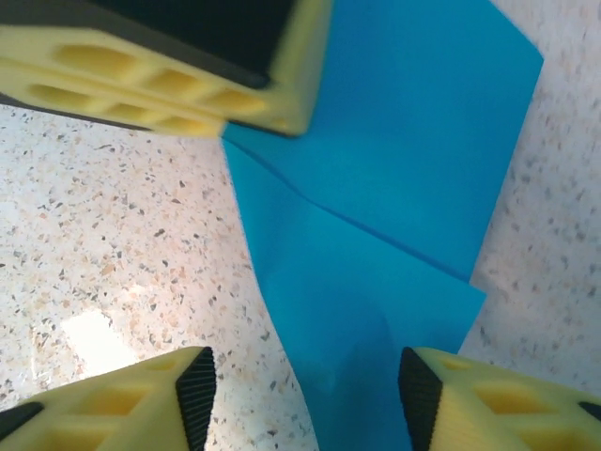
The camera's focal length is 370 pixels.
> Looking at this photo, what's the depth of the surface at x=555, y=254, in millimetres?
It's 138 millimetres away.
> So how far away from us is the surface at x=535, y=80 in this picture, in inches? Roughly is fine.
6 inches, roughly.
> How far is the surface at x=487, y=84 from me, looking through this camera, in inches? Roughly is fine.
Its depth is about 6 inches.
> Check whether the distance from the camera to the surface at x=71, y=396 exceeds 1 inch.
yes
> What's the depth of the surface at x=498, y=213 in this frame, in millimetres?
I'd estimate 143 millimetres.
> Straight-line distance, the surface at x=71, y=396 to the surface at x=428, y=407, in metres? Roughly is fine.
Close to 0.07 metres.
